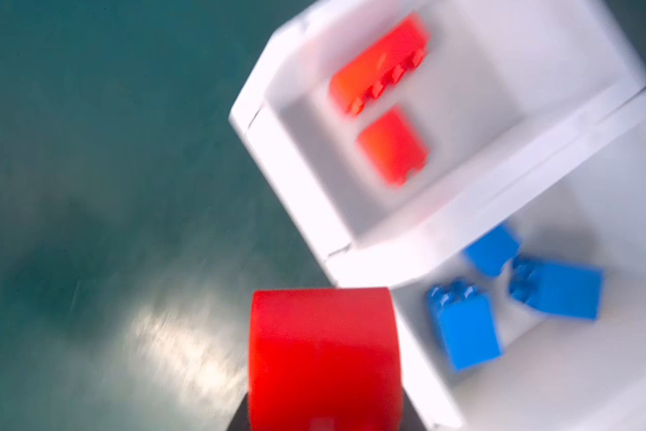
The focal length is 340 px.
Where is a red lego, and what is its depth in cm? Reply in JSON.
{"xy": [324, 359], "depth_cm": 7.1}
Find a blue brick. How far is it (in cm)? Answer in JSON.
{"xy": [558, 289], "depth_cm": 21.7}
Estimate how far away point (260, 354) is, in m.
0.071
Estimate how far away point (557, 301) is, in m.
0.217
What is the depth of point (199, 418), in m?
0.249
